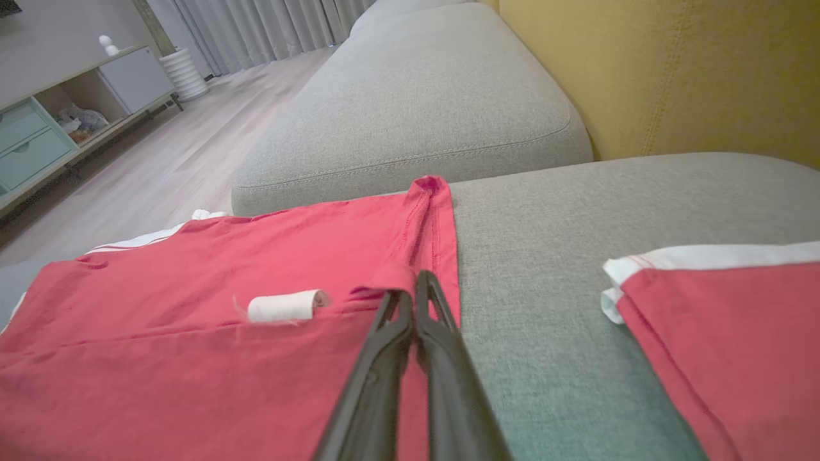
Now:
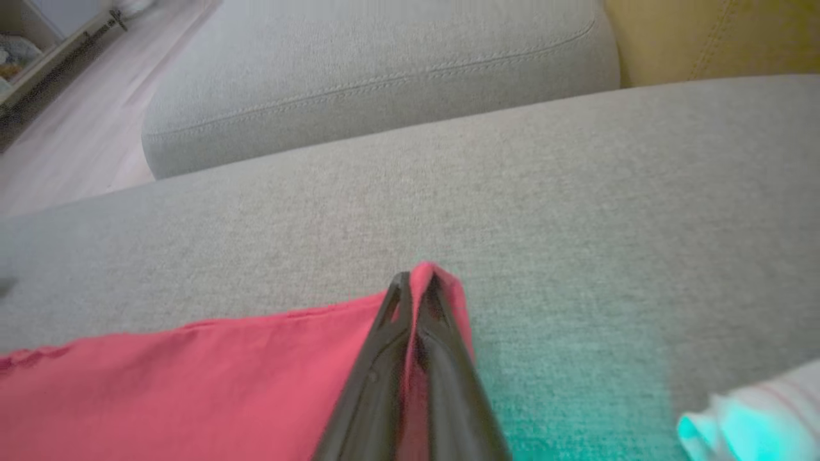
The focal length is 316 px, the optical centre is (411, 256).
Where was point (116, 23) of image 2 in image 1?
[174, 104]
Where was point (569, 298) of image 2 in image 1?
[547, 259]
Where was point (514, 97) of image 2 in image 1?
[516, 169]
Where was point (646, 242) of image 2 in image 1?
[589, 235]
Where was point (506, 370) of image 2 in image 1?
[515, 289]
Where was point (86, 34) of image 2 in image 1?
[146, 112]
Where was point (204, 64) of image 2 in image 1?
[289, 141]
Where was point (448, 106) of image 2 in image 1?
[468, 174]
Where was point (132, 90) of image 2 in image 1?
[186, 158]
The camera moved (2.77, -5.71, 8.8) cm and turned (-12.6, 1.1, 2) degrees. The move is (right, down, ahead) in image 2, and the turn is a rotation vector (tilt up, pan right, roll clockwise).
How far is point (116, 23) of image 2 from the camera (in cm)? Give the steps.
Match in image 1: (174, 104)
Lens distortion: too large to triangulate
Estimated depth ≈ 208.1 cm
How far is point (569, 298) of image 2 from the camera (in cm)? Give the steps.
Match in image 1: (547, 259)
Lens distortion: small
Corrected for the turn = (547, 259) rotated by (12.6, -1.1, -2) degrees = (542, 184)
Parallax in y = 184 - 298 = -114 px
Pixels from centre = 184 - 256 = -72 px
Depth = (focal length · move down - pixels from centre · move ahead) / parallax = (316 · (-5.71) - (-72) · 8.8) / (-114) = (-1804.36 - (-633.6)) / (-114) = -1170.76 / (-114) = 10.3 cm
